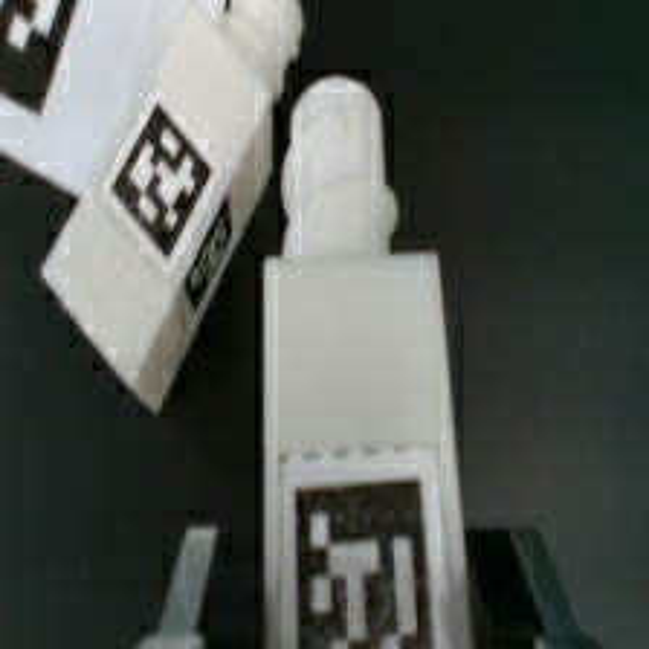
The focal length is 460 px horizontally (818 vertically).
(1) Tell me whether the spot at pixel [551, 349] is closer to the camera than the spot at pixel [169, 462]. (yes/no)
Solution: No.
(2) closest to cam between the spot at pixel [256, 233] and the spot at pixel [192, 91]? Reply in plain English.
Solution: Should be the spot at pixel [192, 91].
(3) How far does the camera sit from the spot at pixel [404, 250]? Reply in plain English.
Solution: It's about 170 mm away.
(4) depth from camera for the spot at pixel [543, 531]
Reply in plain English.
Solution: The spot at pixel [543, 531] sits about 160 mm away.
